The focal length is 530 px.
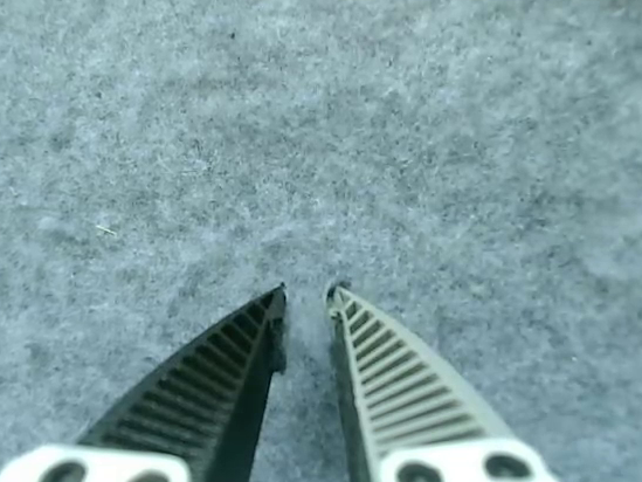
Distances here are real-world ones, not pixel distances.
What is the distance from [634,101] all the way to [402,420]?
3.79 inches

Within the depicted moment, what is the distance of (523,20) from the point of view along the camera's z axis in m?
0.13

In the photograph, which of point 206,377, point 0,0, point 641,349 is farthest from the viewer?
point 0,0

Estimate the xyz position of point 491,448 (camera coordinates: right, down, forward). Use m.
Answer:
(0.024, 0.029, 0.077)

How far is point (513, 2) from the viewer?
0.436 feet

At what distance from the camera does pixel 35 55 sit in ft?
0.50

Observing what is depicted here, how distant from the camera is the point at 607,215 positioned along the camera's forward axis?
128 millimetres

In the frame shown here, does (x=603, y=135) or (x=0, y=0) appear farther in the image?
(x=0, y=0)

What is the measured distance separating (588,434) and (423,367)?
0.06 meters

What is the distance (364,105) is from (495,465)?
0.09 metres

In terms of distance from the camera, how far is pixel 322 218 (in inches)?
5.43

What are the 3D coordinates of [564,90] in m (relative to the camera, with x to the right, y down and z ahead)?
(0.059, -0.037, 0.130)

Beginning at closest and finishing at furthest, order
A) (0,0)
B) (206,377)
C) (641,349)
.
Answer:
(206,377) < (641,349) < (0,0)

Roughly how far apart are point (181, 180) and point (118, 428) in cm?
7.5

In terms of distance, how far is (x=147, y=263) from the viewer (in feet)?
0.47

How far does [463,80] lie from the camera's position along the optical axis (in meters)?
0.13

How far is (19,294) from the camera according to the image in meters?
0.15

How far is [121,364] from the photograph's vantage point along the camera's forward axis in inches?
5.69

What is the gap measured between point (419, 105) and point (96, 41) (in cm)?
9.4

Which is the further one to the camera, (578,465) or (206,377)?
(578,465)

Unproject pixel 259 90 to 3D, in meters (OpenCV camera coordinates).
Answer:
(-0.017, -0.041, 0.142)

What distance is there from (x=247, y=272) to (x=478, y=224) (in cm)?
6.0

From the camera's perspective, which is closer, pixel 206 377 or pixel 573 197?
pixel 206 377
